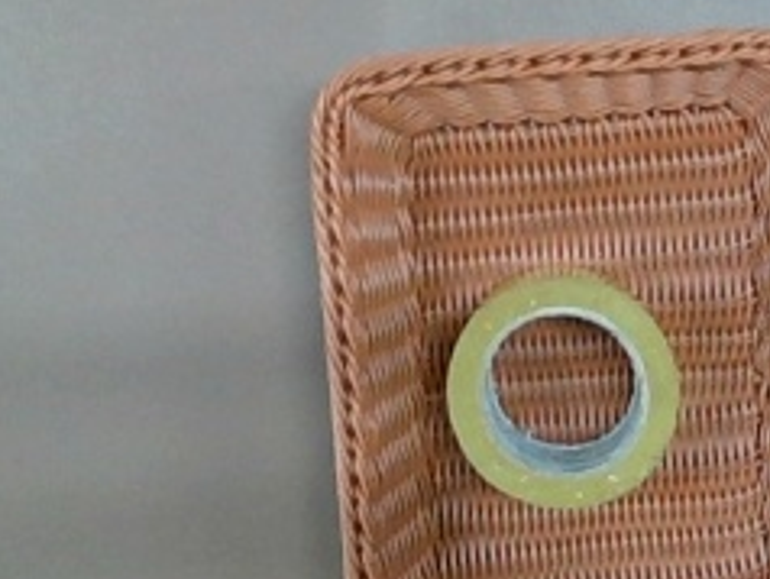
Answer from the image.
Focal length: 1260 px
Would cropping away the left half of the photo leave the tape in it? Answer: Yes.
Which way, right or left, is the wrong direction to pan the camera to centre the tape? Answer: Left.
